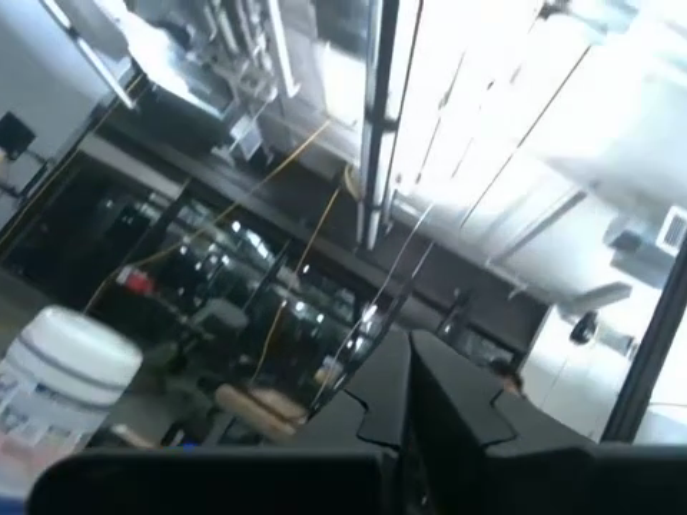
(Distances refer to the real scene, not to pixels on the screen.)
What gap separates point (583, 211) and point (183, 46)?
324.6cm

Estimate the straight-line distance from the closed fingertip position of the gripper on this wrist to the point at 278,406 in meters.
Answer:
2.302

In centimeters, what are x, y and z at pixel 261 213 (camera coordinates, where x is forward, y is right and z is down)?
(459.0, -79.5, -42.5)

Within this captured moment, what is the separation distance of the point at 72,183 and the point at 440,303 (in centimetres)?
375.1

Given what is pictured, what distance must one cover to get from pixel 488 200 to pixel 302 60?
1.733m

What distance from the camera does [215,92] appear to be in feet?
13.603

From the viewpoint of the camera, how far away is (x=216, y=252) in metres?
4.455

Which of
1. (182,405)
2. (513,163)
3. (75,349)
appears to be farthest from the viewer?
(182,405)

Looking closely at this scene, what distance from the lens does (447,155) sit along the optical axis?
3284 millimetres

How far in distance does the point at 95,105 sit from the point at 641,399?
16.388 feet

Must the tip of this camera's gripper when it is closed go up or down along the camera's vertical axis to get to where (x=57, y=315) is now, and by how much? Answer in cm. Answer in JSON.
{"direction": "down", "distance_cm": 3.3}

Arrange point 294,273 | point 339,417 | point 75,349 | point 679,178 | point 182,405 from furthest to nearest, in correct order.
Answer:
point 294,273
point 182,405
point 679,178
point 75,349
point 339,417

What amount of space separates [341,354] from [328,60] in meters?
2.401

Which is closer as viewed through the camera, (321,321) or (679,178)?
(679,178)

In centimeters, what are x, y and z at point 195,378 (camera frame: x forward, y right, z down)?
(405.0, -126.7, 104.2)

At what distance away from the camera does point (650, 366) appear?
27.99 inches

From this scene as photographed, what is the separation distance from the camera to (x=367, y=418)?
0.212 ft

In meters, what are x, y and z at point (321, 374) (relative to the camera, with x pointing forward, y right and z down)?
(4.022, -0.186, 1.010)

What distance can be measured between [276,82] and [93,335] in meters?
3.552

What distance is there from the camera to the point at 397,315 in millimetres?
4234

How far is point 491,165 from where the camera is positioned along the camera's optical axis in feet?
10.351

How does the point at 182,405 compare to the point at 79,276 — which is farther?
the point at 79,276

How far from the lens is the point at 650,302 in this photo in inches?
139.36

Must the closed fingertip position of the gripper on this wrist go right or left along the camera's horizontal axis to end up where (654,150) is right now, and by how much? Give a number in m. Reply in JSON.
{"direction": "right", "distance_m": 1.625}

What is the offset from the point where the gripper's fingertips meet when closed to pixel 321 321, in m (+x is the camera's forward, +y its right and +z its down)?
(4.117, -0.210, 0.558)

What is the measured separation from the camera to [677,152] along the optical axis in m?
2.271

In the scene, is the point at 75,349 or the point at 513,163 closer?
the point at 75,349
